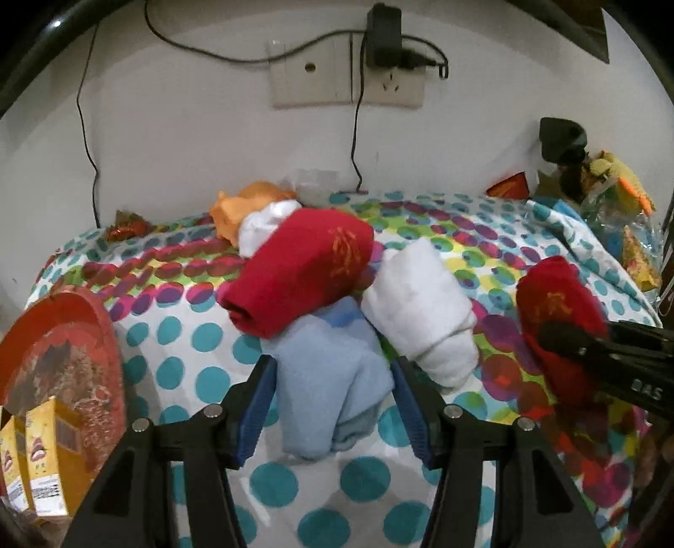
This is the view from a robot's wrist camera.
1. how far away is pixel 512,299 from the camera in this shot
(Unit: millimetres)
~180 millimetres.
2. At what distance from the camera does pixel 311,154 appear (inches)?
~10.5 inches.
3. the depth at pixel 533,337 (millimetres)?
~140 millimetres.
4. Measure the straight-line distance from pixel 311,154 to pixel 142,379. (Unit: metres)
~0.275 metres.
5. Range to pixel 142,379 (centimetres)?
~13.5 centimetres.
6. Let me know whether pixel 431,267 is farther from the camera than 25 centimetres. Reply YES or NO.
NO.
